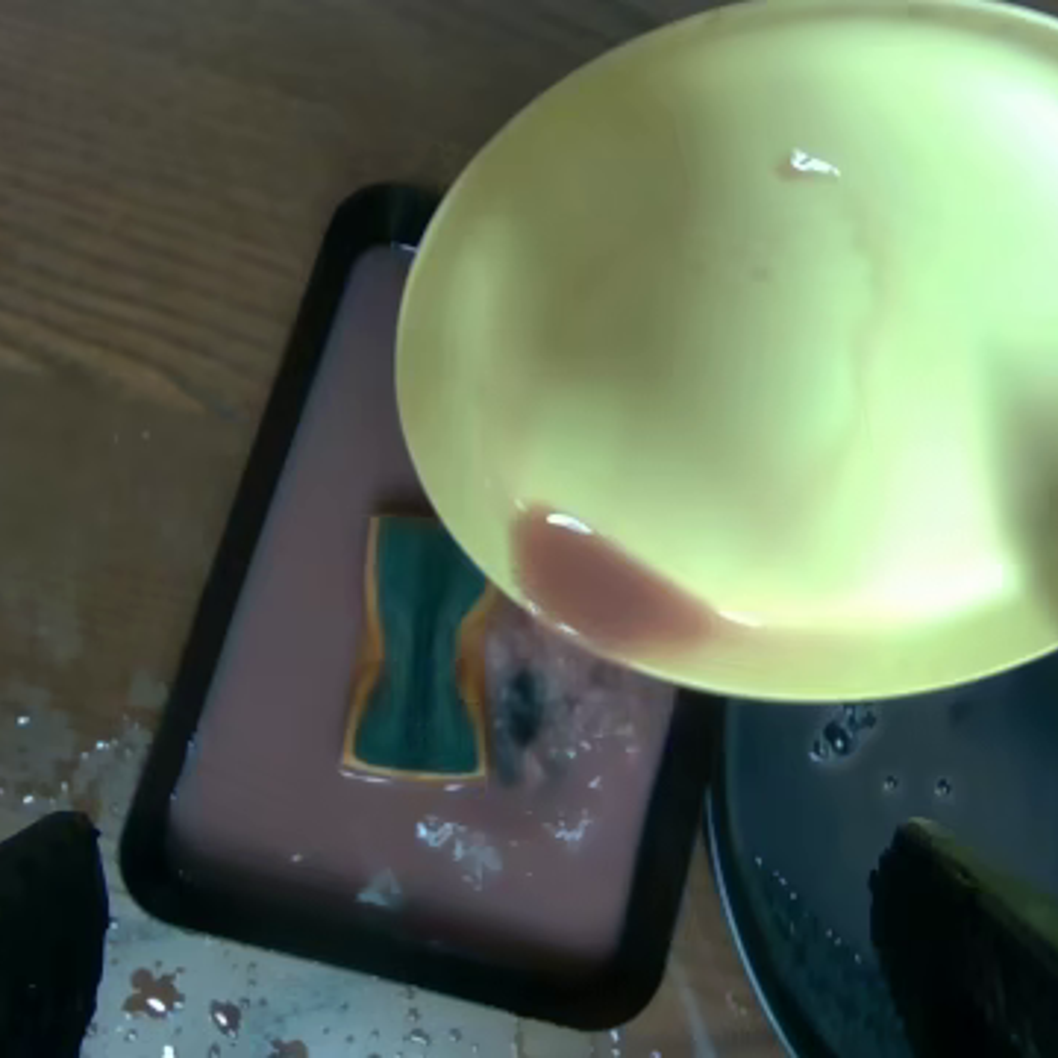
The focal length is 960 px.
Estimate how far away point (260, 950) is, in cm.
32.7
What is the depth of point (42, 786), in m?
0.34
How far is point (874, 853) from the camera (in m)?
0.37
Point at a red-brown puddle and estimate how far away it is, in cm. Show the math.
Location: (618, 577)
Edges: (511, 540), (692, 645)
Span in the image = √((692 − 511)² + (645 − 540)²) = 209 px
True span ≈ 5.1 cm
Depth = focal length × true span / span in the image = 960 × 5.1 / 209 = 23.4 cm
